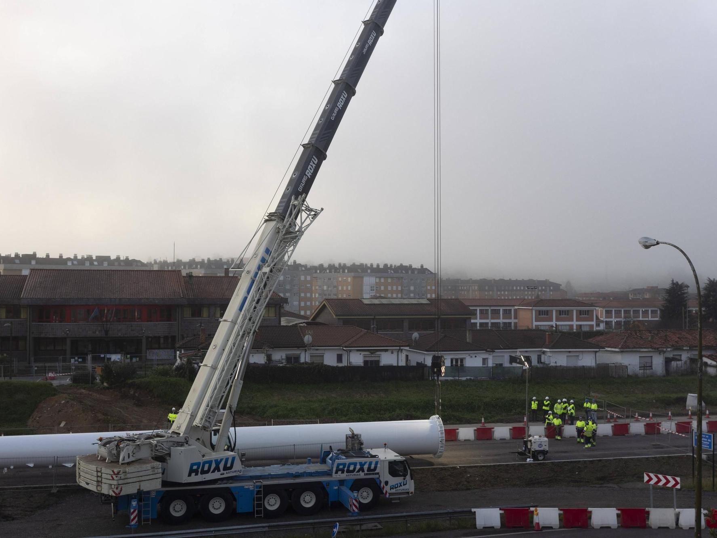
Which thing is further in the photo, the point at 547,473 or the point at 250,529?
the point at 547,473

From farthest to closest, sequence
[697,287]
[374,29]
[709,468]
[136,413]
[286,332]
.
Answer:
[286,332] → [136,413] → [709,468] → [374,29] → [697,287]

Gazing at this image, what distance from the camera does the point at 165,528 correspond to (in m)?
15.8

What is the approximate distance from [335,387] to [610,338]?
78.2 feet

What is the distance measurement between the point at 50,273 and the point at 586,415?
40.3 m

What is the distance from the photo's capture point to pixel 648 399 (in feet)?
128

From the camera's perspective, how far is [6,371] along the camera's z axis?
38.4 metres

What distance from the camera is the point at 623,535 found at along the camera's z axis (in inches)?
634

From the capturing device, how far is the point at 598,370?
147ft

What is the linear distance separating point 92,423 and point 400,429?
1351 centimetres

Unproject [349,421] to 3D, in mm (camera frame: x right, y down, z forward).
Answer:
(-445, 7233, 31372)

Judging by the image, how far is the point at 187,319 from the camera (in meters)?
50.0

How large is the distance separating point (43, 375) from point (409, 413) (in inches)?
889

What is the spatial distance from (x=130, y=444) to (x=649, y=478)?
43.1 ft

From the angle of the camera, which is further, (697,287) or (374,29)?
(374,29)

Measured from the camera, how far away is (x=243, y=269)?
17.3m

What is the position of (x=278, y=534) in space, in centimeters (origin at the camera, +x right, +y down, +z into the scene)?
(-189, 627, 1554)

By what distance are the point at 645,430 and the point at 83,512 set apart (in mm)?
23607

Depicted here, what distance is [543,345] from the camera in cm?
4895

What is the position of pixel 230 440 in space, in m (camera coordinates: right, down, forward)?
(-3.43, 4.58, 17.62)

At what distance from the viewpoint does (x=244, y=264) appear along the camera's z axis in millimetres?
17846

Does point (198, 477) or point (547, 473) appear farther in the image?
point (547, 473)

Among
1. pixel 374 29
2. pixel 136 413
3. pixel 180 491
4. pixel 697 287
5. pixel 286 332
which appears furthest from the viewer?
pixel 286 332
